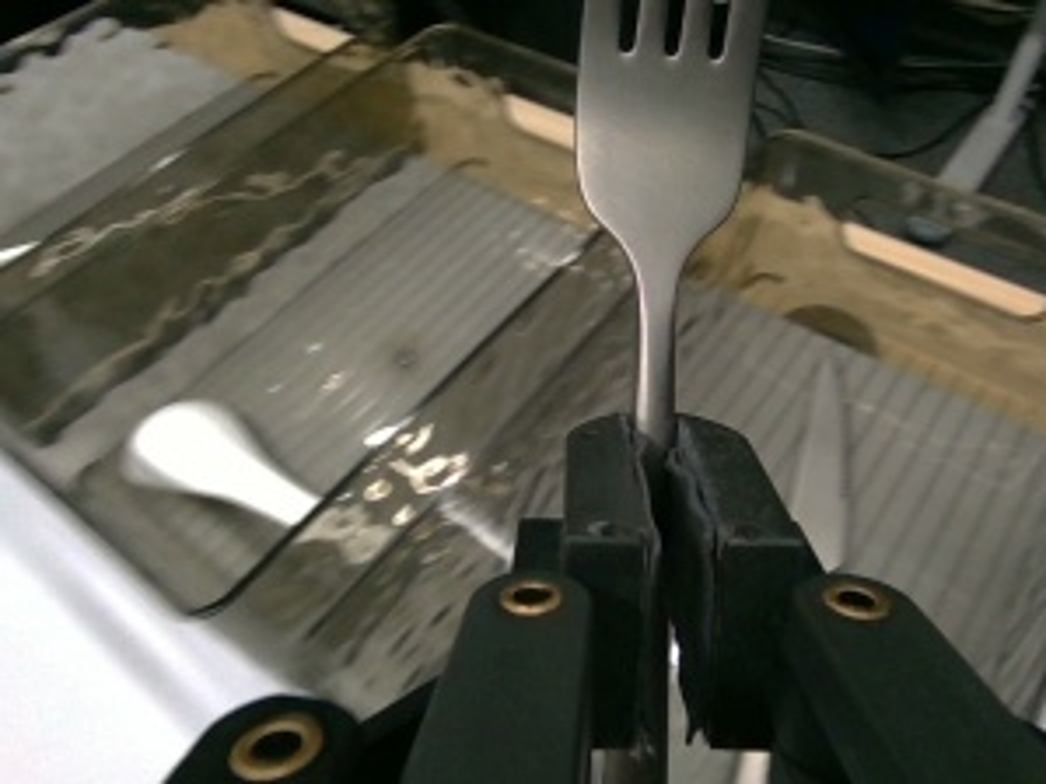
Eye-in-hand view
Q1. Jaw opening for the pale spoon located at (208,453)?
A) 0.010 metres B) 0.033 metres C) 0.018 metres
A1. B)

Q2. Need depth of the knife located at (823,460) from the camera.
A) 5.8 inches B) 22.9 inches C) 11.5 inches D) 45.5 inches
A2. C)

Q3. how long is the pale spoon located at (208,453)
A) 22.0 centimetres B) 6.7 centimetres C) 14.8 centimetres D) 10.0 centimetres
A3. B)

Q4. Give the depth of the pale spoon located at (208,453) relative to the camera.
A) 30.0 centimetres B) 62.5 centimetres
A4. A)

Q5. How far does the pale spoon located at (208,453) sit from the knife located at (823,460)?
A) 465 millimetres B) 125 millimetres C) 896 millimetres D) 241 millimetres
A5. D)

